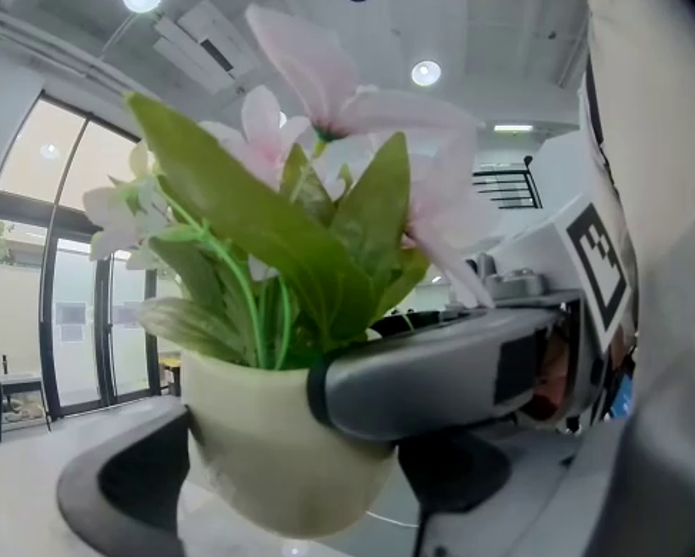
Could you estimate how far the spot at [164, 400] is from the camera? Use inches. 79 in.
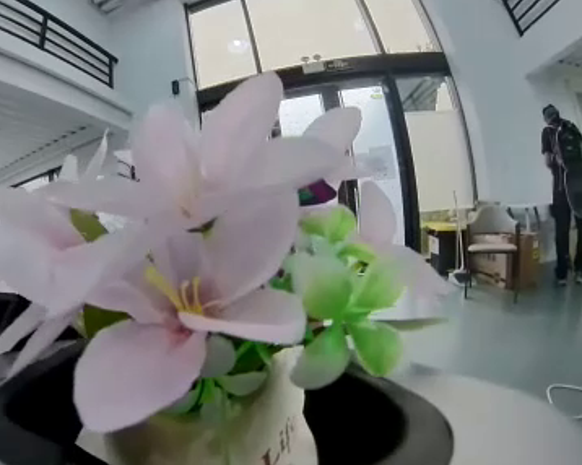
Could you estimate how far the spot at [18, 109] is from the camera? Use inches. 53 in.
